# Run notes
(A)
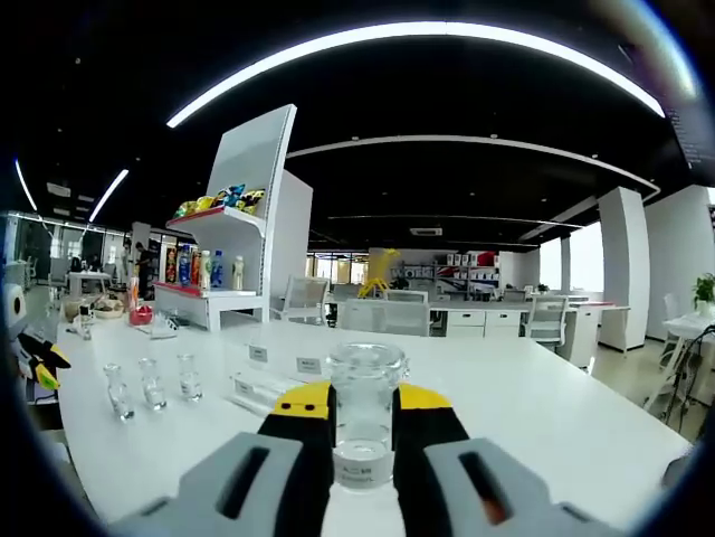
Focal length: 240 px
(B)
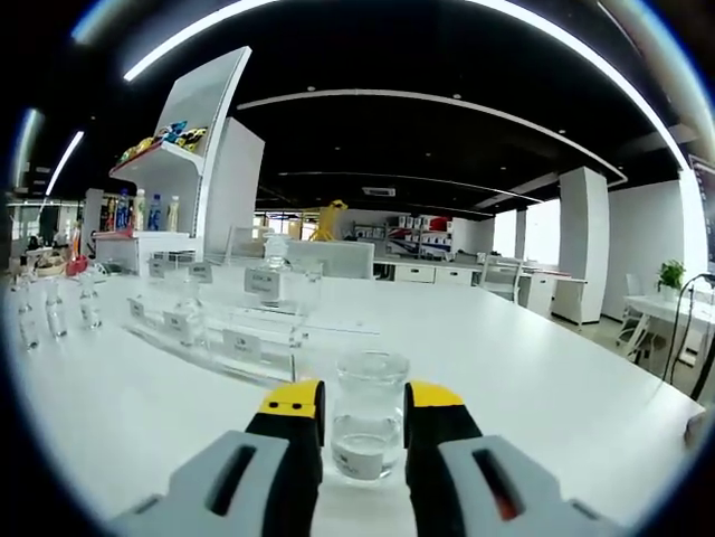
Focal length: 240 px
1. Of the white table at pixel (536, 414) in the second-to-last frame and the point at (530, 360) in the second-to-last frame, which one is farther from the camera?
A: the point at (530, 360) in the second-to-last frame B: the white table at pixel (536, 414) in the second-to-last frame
A
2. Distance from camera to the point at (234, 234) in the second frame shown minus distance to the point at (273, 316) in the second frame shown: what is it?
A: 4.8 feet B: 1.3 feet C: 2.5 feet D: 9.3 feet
A
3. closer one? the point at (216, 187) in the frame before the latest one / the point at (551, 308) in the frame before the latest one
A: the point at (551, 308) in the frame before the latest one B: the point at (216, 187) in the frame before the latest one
B
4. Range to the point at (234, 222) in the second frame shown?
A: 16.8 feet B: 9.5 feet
B
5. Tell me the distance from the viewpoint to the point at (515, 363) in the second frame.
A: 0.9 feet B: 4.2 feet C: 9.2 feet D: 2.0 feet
A
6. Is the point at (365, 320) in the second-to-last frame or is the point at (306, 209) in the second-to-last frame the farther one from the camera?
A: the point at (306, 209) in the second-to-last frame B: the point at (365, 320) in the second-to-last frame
A
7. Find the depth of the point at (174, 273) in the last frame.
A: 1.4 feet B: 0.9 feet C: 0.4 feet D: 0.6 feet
B
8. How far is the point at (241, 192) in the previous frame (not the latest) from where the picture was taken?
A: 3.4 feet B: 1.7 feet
A
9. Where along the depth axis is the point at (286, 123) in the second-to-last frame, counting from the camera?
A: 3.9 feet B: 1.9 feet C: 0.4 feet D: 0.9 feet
A
